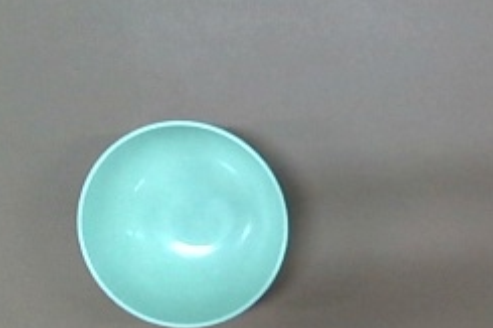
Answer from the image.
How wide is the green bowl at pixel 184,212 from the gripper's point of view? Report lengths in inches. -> 5.4 in
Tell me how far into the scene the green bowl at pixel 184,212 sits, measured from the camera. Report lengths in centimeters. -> 54.3 cm
